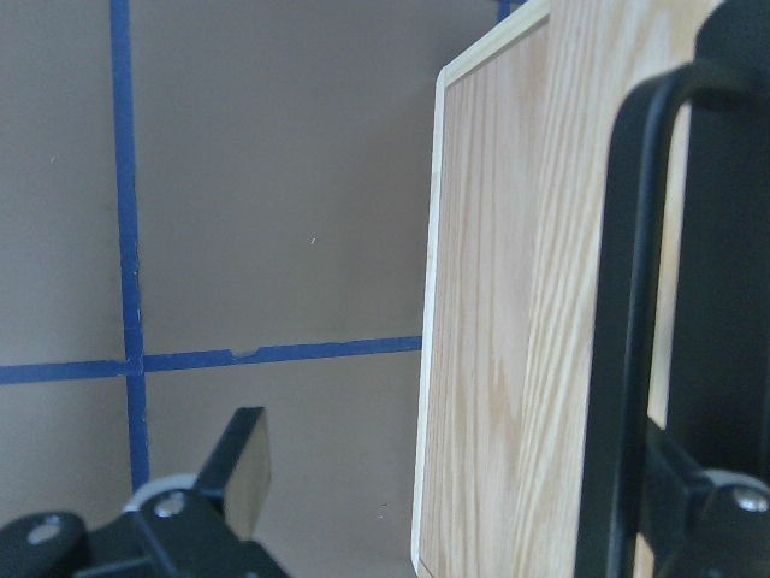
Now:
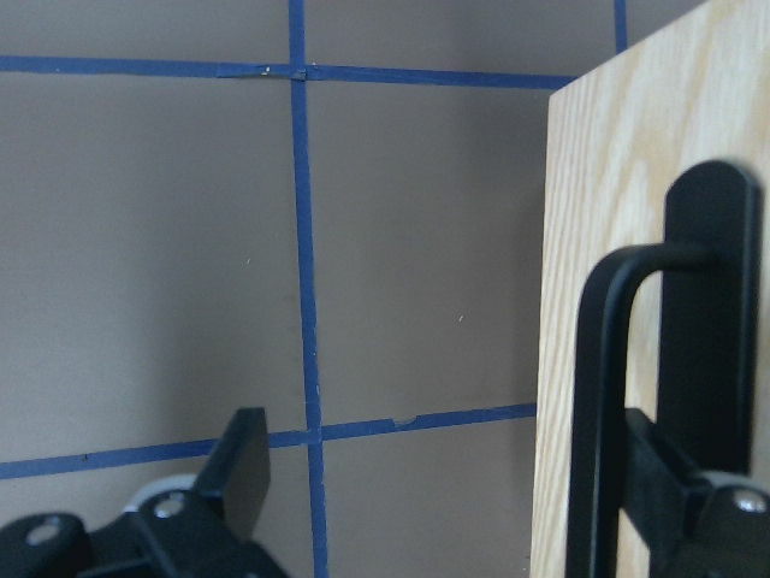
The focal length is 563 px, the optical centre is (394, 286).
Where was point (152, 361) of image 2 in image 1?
out of view
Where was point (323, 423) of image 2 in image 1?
[145, 352]
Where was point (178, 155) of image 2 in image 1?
out of view
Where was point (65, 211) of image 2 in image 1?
out of view
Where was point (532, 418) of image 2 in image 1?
[392, 355]
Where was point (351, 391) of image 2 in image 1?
[181, 318]
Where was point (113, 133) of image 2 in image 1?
out of view
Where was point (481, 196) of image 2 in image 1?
[339, 105]
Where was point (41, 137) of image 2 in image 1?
out of view
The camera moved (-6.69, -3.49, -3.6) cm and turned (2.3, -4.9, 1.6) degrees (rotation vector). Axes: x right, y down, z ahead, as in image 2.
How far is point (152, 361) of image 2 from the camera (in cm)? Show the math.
In image 1: out of view, so can't triangulate
Depth ≈ 34.5 cm
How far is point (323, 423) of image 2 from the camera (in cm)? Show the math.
In image 1: (145, 352)
Lens distortion: small
With the camera's turn undone = (145, 352) rotated by (-2.3, 4.9, -1.6) degrees = (202, 379)
Shift in x = 202 − 323 = -121 px
Pixels from centre = 202 − 394 = -192 px
Depth = (focal length × move right − pixels from centre × move ahead) / shift = (563 × (-6.69) − (-192) × (-3.6)) / (-121) = (-3766.47 − 691.2) / (-121) = -4457.67 / (-121) = 36.8 cm
